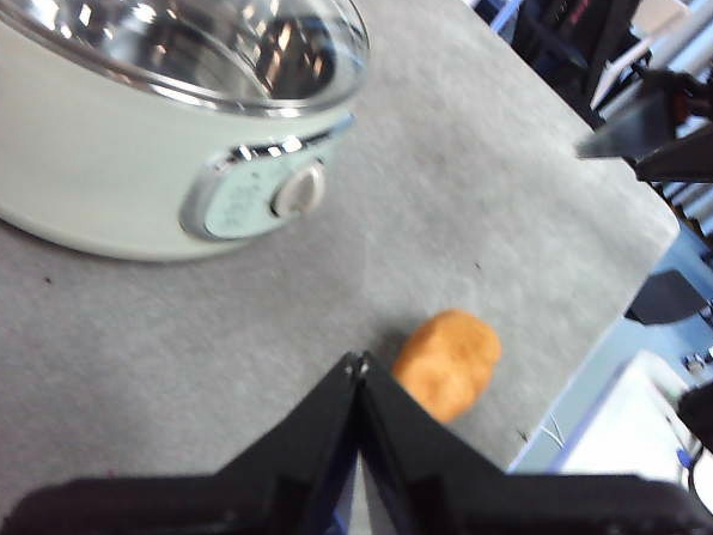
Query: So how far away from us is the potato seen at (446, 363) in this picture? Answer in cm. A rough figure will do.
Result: Close to 35 cm.
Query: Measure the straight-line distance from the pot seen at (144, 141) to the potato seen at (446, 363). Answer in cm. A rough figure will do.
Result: Close to 22 cm.
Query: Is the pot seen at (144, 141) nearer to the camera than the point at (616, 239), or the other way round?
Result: It's the pot seen at (144, 141).
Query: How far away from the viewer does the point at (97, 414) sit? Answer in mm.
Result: Depth: 271 mm.
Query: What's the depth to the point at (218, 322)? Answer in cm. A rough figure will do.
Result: Around 34 cm.
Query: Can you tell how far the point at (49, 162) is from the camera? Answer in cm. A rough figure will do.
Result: 25 cm, roughly.
